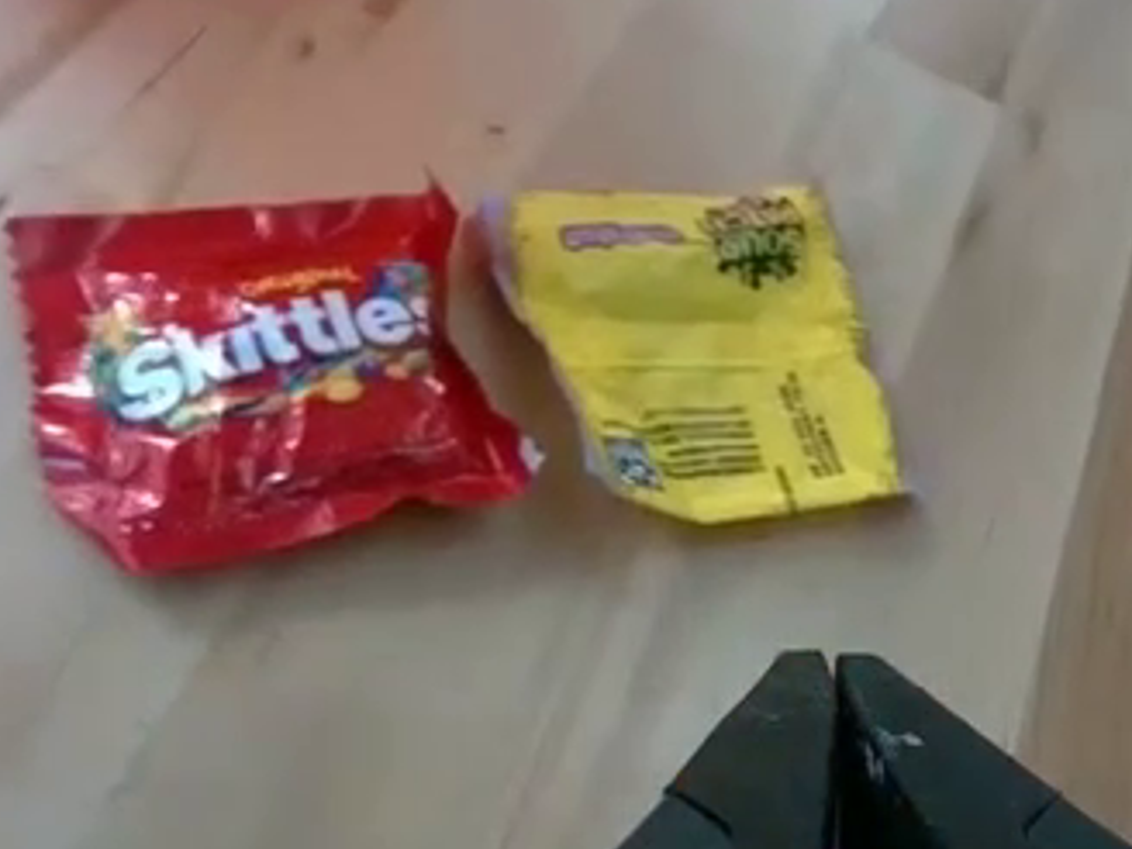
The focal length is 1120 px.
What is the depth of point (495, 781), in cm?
18.0
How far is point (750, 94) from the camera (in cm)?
26.4
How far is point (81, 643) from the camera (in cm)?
17.3
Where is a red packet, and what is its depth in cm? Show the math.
Pixel: (260, 402)
Edge pixels: (35, 402), (449, 346)
Apparent size = sqrt((449 - 35)**2 + (402 - 346)**2) = 418 px
Real size ~ 6.8 cm
Depth = focal length * real size / apparent size = 1120 * 6.8 / 418 = 18.2 cm
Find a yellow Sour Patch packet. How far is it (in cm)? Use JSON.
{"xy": [681, 295], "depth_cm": 22.0}
